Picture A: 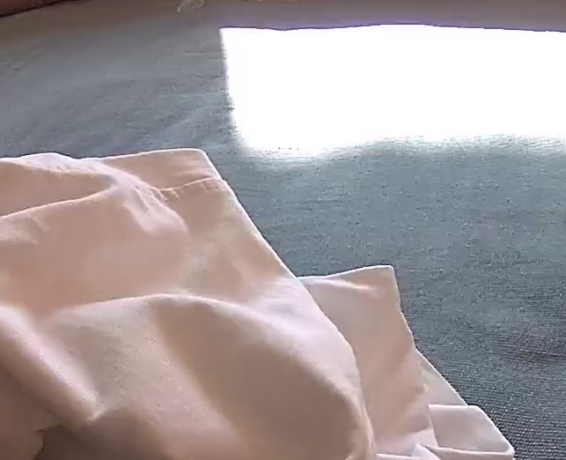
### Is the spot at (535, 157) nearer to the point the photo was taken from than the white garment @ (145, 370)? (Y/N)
N

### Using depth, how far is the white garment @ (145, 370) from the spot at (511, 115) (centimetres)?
36.0 cm

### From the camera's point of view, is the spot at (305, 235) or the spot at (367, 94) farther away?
The spot at (367, 94)

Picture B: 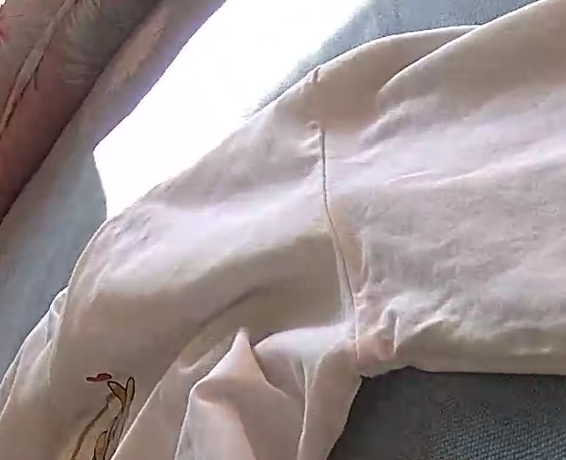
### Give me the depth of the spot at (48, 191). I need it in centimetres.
88.1 cm

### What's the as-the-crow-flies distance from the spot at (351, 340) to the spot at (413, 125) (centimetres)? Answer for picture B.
8.6 cm

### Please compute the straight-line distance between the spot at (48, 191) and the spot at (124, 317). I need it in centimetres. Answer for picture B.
63.8 cm

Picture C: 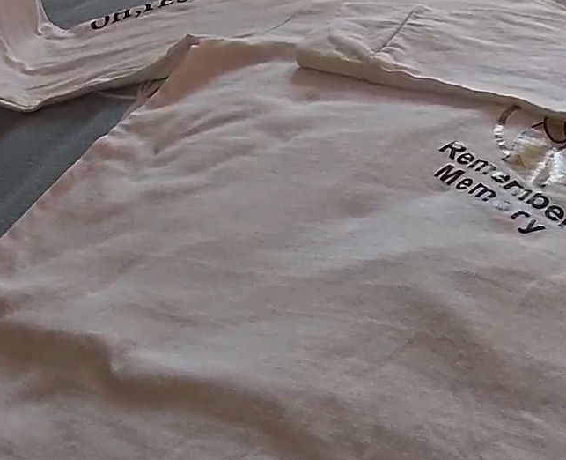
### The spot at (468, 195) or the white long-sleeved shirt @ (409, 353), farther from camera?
The spot at (468, 195)

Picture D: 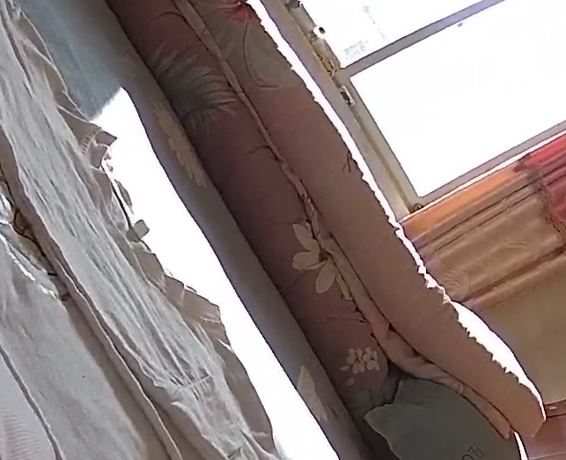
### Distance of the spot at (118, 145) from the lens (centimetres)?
60.8 cm

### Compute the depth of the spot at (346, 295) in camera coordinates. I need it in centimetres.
108.0 cm

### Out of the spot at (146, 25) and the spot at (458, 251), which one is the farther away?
The spot at (458, 251)

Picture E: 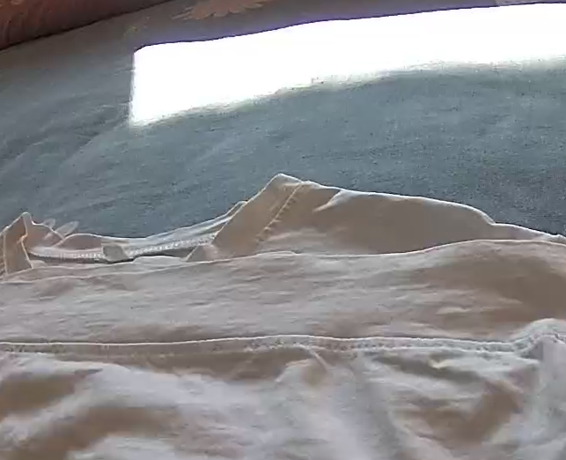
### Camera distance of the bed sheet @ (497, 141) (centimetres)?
36.2 cm

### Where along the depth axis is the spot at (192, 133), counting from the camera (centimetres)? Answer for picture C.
35.6 cm

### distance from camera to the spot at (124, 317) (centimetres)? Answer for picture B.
30.4 cm

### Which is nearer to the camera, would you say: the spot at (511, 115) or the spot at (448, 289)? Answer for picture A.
The spot at (448, 289)

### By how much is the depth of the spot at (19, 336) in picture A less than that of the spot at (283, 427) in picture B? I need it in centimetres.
7.9 cm

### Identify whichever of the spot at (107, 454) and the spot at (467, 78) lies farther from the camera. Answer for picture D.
The spot at (467, 78)

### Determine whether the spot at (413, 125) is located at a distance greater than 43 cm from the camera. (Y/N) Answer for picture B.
N

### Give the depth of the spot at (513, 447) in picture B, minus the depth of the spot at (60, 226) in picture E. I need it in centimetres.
-26.3 cm

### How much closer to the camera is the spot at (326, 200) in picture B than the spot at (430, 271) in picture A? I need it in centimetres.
6.4 cm

